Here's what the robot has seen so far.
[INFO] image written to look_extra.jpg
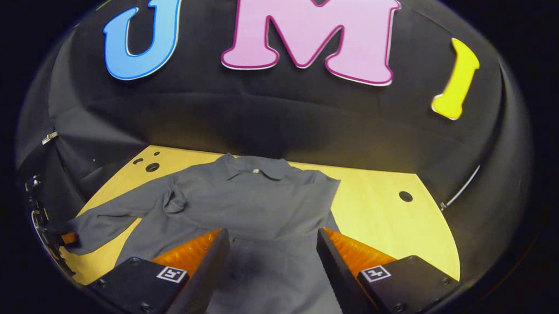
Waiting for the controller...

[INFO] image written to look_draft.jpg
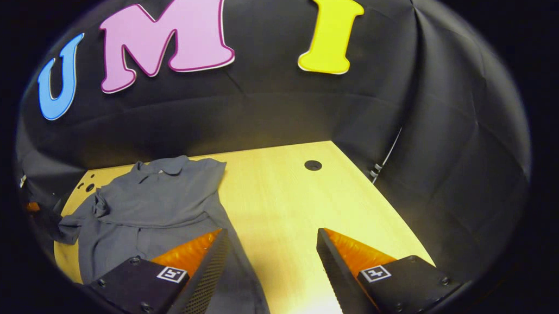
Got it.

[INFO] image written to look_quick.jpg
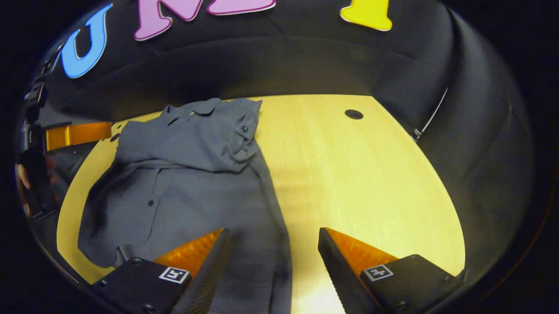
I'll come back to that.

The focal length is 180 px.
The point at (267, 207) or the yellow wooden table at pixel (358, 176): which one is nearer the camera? The point at (267, 207)
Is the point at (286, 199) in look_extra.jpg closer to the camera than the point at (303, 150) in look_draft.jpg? Yes
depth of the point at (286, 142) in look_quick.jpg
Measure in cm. 37 centimeters
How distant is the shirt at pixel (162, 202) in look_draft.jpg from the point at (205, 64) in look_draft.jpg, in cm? 39 centimeters
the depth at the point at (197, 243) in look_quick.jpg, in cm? 11 centimeters
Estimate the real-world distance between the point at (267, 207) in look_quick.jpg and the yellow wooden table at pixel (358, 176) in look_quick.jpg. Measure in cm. 17 centimeters
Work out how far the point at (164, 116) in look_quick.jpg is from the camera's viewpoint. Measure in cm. 46 centimeters
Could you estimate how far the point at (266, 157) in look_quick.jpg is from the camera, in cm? 34 centimeters
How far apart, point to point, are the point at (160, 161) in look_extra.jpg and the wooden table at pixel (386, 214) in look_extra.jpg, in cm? 74 centimeters
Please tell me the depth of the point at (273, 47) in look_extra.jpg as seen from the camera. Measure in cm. 26 centimeters
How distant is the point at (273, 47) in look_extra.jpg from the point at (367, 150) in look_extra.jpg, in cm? 40 centimeters
